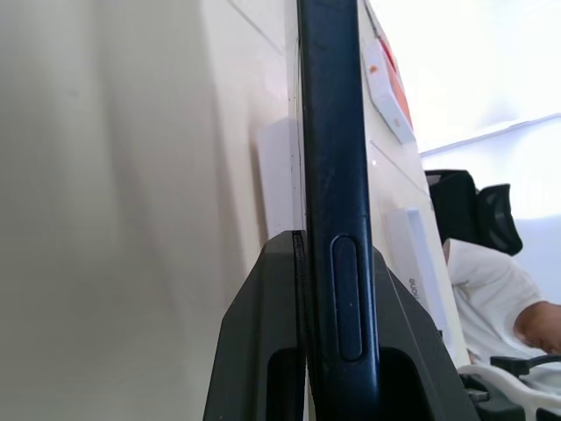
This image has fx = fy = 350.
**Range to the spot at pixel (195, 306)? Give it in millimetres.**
About 126 mm

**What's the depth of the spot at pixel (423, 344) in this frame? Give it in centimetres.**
About 6.4 cm

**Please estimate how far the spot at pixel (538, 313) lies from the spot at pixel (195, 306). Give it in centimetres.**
About 106.9 cm

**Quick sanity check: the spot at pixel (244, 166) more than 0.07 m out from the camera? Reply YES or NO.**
YES

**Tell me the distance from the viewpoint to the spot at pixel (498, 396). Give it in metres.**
About 0.196 m

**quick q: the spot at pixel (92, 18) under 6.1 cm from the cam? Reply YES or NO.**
NO

